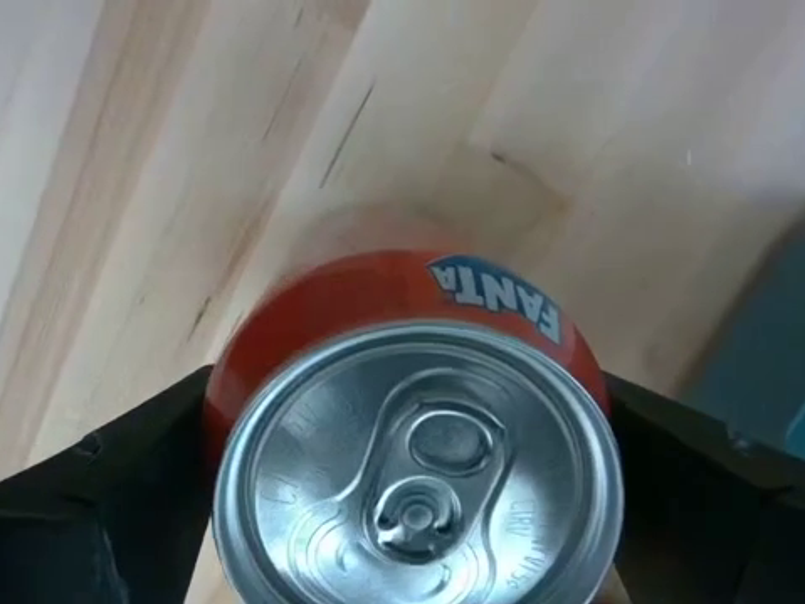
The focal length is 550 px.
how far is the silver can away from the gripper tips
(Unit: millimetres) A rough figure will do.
37
